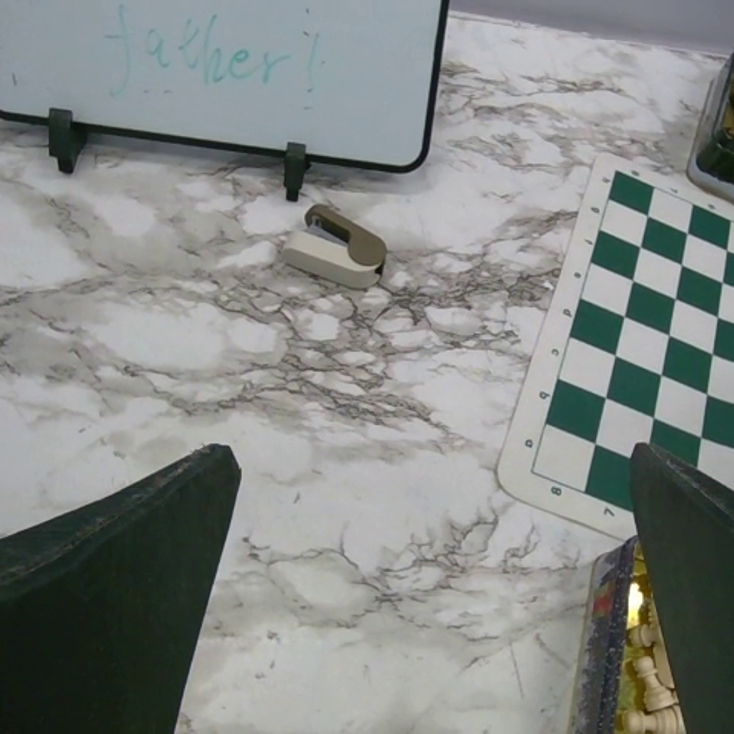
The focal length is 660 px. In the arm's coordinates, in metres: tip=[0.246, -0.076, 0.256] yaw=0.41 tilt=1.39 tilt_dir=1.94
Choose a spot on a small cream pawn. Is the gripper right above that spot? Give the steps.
Small cream pawn: at (658, 699)
Going straight down, the gripper lands at: (347, 630)
Error right in the picture ≈ 0.170 m
Error up in the picture ≈ -0.033 m
Picture right, in the arm's axes = (cos(yaw), sin(yaw)) = (cos(0.41), sin(0.41)) = (0.917, 0.399)
Picture up, in the arm's axes = (-sin(yaw), cos(yaw)) = (-0.399, 0.917)
Move = error right × picture right + error up × picture up = 0.170 × (0.917, 0.399) + (-0.033) × (-0.399, 0.917) = (0.169, 0.038) m
New position = tip + move = (0.246, -0.076) + (0.169, 0.038) = (0.415, -0.038) m
Distance to move = √(0.169² + 0.038²) = 0.173 m
Lined up (within 0.02 m)? 0.173 ≥ 0.02, so no
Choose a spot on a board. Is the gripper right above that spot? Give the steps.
Board: at (248, 75)
Going straight down, the gripper lands at: (347, 630)
Error right in the picture ≈ -0.100 m
Error up in the picture ≈ 0.335 m
Picture right, in the arm's axes = (cos(yaw), sin(yaw)) = (cos(0.41), sin(0.41)) = (0.917, 0.399)
Picture up, in the arm's axes = (-sin(yaw), cos(yaw)) = (-0.399, 0.917)
Move = error right × picture right + error up × picture up = -0.100 × (0.917, 0.399) + 0.335 × (-0.399, 0.917) = (-0.225, 0.267) m
New position = tip + move = (0.246, -0.076) + (-0.225, 0.267) = (0.021, 0.191) m
Distance to move = √((-0.225)² + 0.267²) = 0.349 m
Lined up (within 0.02 m)? 0.349 ≥ 0.02, so no
